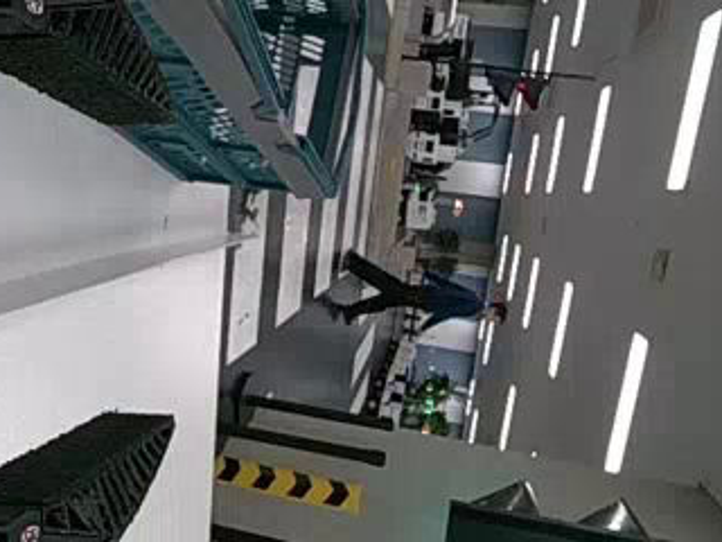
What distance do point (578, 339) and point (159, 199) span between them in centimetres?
575.3

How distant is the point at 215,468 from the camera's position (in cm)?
249.8

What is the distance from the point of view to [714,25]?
3439mm

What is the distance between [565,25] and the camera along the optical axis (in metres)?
8.66

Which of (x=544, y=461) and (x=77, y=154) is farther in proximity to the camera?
(x=544, y=461)

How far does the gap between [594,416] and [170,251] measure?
5055 mm

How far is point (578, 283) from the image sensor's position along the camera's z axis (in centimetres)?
582.4

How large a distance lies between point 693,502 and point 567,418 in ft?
9.53

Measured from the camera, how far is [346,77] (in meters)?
0.48

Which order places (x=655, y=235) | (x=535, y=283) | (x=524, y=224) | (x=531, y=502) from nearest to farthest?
(x=531, y=502), (x=655, y=235), (x=535, y=283), (x=524, y=224)

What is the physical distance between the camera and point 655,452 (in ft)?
11.10

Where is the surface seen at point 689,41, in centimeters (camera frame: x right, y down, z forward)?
(259.9, -181.8, 384.2)

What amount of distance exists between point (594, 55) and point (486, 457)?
5914mm

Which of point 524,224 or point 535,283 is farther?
point 524,224

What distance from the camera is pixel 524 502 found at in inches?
69.70

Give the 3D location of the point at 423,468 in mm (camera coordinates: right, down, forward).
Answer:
(342, 1095, 2710)

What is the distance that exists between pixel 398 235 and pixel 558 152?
10.896ft

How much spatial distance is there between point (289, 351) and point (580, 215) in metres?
4.35

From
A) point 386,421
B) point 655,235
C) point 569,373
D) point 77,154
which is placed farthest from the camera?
point 569,373

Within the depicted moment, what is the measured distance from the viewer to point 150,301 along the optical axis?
0.47 metres

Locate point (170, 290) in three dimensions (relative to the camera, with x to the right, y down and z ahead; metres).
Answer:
(-0.197, 0.020, 0.503)

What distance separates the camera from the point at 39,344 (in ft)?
1.12

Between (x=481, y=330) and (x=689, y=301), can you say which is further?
(x=481, y=330)
